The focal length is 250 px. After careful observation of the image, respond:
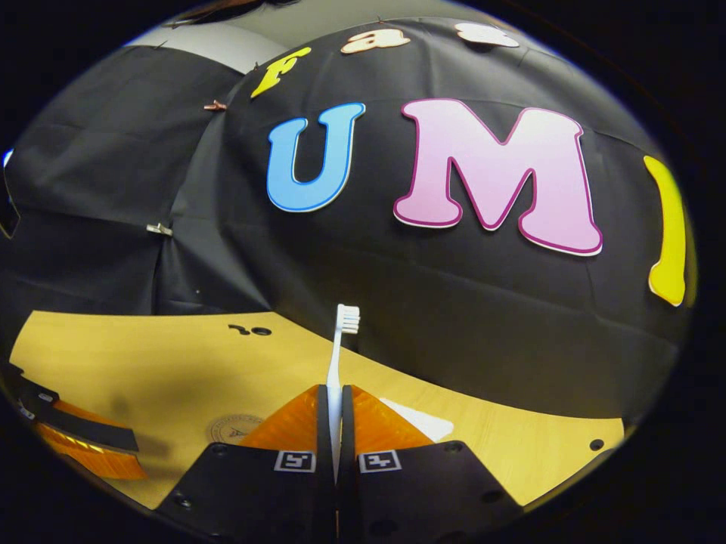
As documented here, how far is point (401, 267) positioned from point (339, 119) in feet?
1.336

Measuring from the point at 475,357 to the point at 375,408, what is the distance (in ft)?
1.078

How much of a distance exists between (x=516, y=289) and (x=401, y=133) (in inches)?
14.47

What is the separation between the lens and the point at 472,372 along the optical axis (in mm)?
366

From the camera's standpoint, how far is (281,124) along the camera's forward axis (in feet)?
1.779

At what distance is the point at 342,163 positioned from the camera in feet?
1.523

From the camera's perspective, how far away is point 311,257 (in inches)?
21.92

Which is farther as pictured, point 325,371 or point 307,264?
point 307,264

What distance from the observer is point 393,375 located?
17.44 inches

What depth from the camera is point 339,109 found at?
450mm

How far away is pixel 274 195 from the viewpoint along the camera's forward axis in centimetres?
57.7

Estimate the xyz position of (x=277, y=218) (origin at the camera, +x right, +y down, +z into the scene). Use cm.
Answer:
(-22.1, -16.0, 59.0)

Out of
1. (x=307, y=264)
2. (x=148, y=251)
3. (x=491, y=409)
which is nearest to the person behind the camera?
(x=491, y=409)

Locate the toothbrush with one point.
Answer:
[336, 378]

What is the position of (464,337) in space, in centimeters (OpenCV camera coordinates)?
(17.5, 12.2, 37.1)

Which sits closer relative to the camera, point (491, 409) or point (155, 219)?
point (491, 409)

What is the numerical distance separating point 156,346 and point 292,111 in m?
0.750

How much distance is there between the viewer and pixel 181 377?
26.9 centimetres
